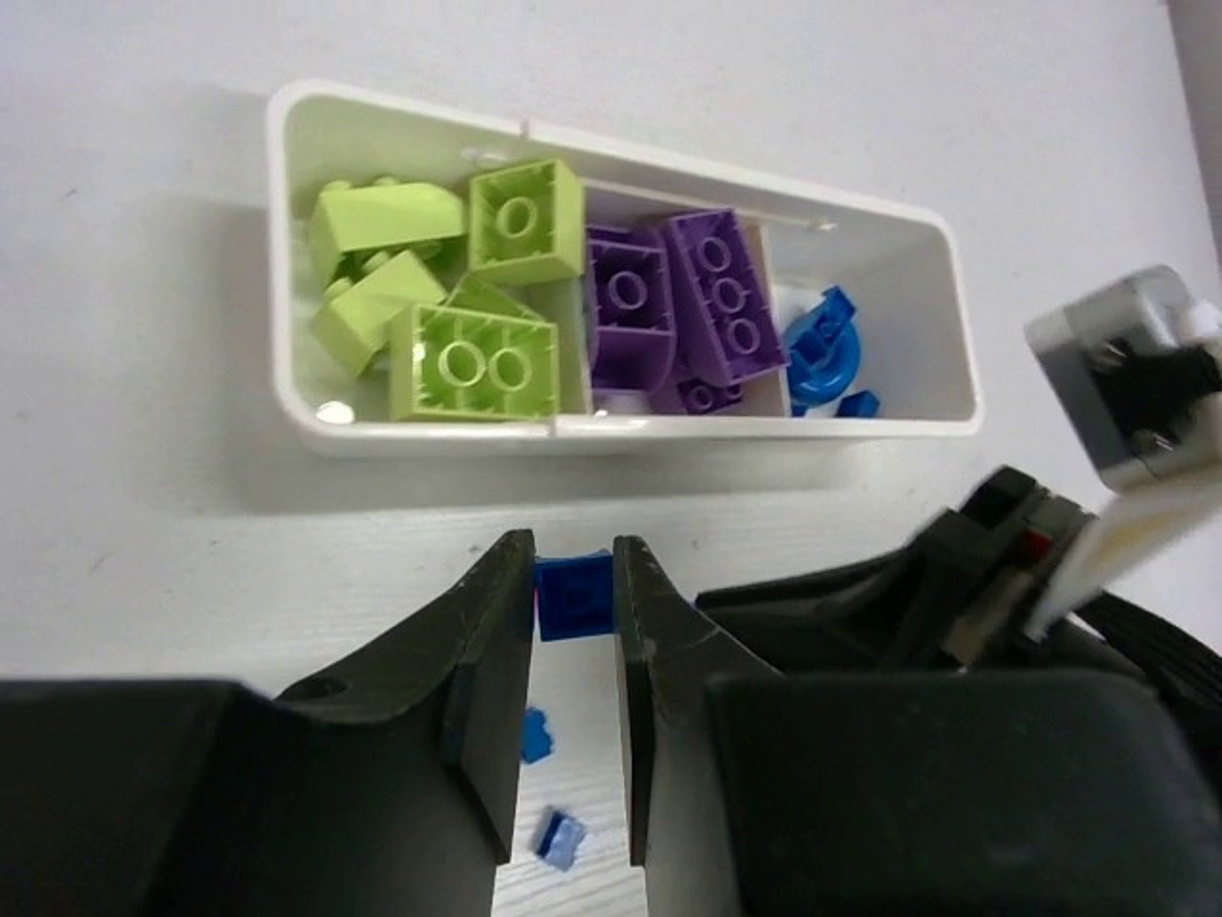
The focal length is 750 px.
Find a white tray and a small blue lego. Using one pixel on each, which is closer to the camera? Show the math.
White tray: pixel (825, 237), depth ≈ 31.4 cm
Small blue lego: pixel (558, 835), depth ≈ 25.3 cm
Comparison: 25.3 < 31.4
Closer: small blue lego
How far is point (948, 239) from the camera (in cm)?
31.7
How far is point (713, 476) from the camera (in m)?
0.315
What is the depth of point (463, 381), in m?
0.220
